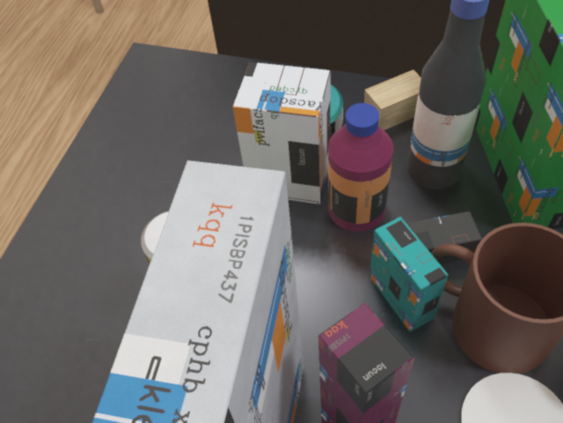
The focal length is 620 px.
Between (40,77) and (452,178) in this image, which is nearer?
(452,178)

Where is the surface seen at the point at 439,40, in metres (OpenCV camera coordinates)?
(0.269, -0.292, 1.051)

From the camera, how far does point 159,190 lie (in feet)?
2.306

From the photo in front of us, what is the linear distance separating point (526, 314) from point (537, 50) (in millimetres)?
242

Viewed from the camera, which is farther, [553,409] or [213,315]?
[553,409]

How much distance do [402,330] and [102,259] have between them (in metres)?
0.319

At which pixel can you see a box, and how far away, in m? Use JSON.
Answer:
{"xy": [406, 273], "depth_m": 0.527}

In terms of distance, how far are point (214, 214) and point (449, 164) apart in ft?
1.271

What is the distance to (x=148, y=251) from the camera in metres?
0.498

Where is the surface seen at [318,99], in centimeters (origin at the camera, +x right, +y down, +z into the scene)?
(3.5, -10.5, 57.7)

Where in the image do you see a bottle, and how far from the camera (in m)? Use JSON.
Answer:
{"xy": [449, 99], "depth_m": 0.568}

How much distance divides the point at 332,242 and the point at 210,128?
0.221 meters

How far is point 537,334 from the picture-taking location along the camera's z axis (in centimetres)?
48.4

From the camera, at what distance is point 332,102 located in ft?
2.351

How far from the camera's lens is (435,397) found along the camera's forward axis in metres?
0.548

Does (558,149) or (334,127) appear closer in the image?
(558,149)

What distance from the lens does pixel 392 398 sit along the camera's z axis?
1.329 ft

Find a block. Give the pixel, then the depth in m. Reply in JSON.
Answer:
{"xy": [395, 99], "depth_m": 0.708}

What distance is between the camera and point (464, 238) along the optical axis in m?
0.600

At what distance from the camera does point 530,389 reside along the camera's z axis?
1.778 feet
